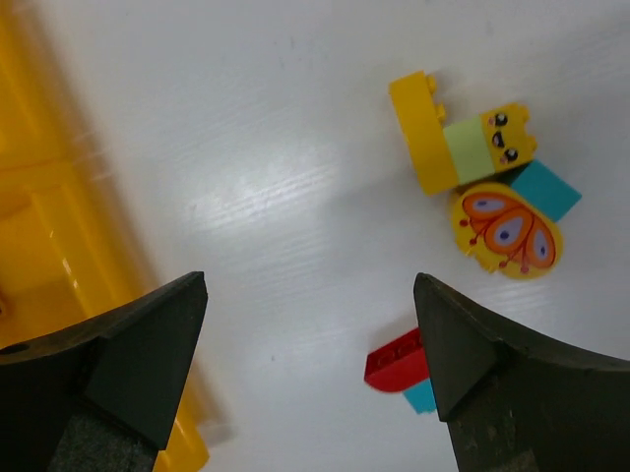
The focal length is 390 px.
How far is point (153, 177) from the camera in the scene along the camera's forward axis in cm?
27.1

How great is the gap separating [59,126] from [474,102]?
27.5 cm

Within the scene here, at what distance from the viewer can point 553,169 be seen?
225 mm

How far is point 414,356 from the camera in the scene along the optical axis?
9.18 inches

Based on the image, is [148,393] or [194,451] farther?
[194,451]

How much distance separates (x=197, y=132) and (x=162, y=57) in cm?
5.2

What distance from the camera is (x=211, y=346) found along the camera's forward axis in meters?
0.295

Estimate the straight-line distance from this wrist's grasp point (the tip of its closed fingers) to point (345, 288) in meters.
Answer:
0.119

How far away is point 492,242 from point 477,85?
91 mm

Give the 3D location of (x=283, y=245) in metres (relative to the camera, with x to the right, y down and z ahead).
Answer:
(-0.028, 0.008, 0.265)

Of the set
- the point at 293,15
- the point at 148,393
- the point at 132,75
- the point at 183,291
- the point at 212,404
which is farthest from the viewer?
the point at 212,404

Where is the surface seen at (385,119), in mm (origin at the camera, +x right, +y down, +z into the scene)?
(38, -69, 235)

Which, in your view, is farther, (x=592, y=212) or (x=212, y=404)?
(x=212, y=404)

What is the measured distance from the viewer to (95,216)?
0.264 metres

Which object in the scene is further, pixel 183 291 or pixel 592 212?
pixel 592 212

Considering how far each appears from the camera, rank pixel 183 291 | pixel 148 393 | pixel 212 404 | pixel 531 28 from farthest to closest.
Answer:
pixel 212 404 > pixel 531 28 > pixel 183 291 > pixel 148 393

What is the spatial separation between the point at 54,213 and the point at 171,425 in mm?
192

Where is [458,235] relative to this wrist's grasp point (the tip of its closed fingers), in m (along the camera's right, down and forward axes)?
(0.080, -0.018, 0.063)

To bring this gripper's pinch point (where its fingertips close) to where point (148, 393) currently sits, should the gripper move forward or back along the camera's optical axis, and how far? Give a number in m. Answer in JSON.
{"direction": "back", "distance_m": 0.047}

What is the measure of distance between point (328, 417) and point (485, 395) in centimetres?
23.2

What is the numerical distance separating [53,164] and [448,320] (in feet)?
0.851

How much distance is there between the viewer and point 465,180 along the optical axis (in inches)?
8.02

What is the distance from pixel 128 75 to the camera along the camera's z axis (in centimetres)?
25.7

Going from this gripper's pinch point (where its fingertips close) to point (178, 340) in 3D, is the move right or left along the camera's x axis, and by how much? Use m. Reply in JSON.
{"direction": "left", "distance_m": 0.040}

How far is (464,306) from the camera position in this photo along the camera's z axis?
107 mm

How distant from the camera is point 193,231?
27.5 centimetres

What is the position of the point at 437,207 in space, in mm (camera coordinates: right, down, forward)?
(71, -16, 241)
